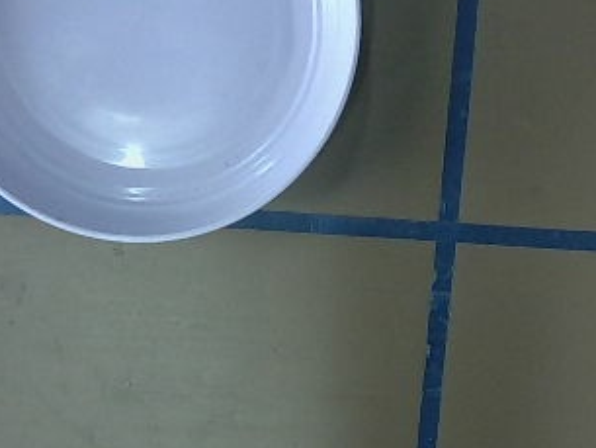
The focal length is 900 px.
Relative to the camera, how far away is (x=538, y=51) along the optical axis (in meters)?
0.43

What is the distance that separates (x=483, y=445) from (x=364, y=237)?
0.12 meters

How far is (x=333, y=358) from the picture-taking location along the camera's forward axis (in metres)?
0.45

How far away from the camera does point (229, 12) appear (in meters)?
0.42

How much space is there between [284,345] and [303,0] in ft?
0.55

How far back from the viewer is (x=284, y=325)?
1.478 ft

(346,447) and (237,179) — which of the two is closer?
(237,179)

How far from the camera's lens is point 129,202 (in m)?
0.43

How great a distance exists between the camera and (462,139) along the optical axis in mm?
434

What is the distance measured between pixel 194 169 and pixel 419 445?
0.18 metres

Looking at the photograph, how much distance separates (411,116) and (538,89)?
0.205 ft

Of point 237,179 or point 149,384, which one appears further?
point 149,384

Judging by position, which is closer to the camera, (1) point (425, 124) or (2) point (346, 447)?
(1) point (425, 124)

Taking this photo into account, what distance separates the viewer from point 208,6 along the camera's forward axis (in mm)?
424

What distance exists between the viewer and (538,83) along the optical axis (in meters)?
0.43

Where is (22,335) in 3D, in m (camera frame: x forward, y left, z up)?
(0.454, 0.135, -0.055)

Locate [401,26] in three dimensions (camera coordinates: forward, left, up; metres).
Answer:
(0.426, -0.049, 0.094)

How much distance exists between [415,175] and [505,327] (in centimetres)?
9.0

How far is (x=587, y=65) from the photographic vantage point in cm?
42.7

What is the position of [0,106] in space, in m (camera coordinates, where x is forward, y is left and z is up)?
(0.426, 0.137, 0.054)

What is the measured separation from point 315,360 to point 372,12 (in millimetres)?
173
